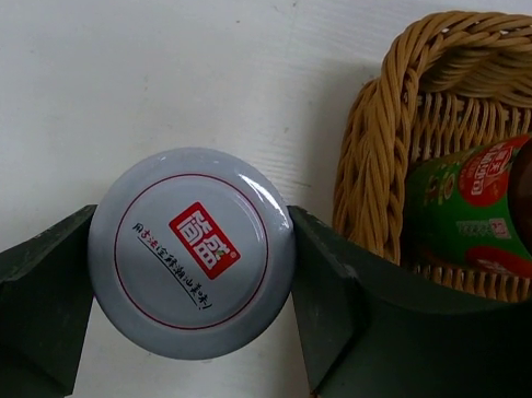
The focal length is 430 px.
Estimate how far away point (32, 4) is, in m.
0.230
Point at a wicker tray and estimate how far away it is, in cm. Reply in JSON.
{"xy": [469, 80], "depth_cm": 21.0}
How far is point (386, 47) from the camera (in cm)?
23.7
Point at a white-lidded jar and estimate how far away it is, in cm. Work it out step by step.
Position in the image: (191, 240)
Endpoints: (192, 149), (192, 359)
Span in pixels = 359 - 149 = 210 px
Physical span ~ 6.0 cm
Distance = focal length * physical span / span in pixels = 430 * 6.0 / 210 = 12.3 cm
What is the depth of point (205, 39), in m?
0.232
